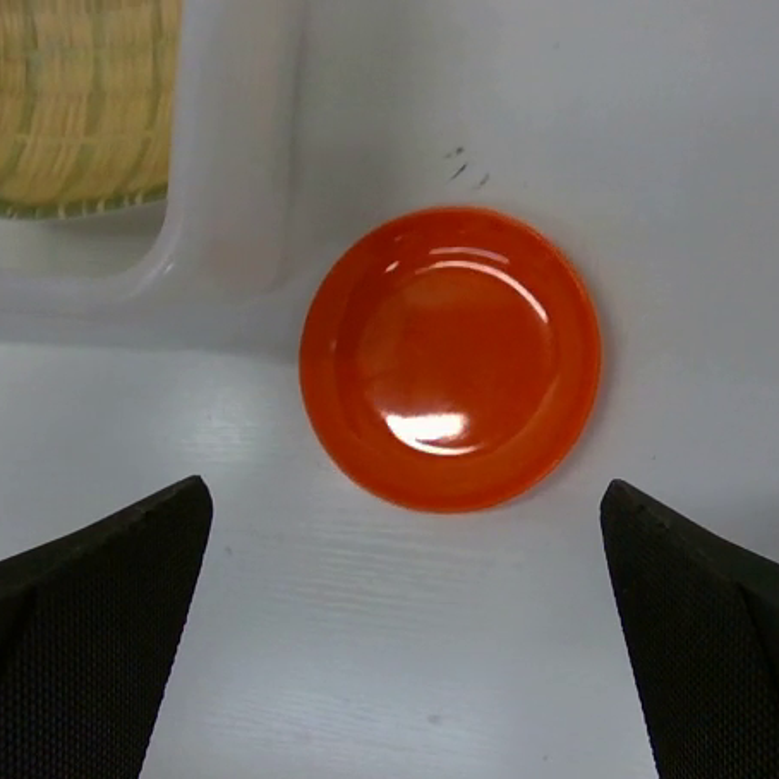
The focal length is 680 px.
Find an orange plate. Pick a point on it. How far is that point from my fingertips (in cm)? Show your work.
Where the fingertips would meet: at (403, 494), depth ~ 14.9 cm
Orange plate: at (452, 344), depth ~ 33.9 cm
Forward = object depth - fingertip depth = 33.9 - 14.9 = 19.0 cm
Right of the fingertips ~ 1.7 cm
Down from the fingertips ~ -5.1 cm
Distance = sqrt(forward**2 + right**2 + down**2) = sqrt(19.0**2 + 1.7**2 + (-5.1)**2) = 19.7 cm
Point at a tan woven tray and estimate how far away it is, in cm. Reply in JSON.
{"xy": [59, 84], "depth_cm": 40.0}
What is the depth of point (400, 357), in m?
0.345
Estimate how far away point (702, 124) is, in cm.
32.0
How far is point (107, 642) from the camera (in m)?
0.102
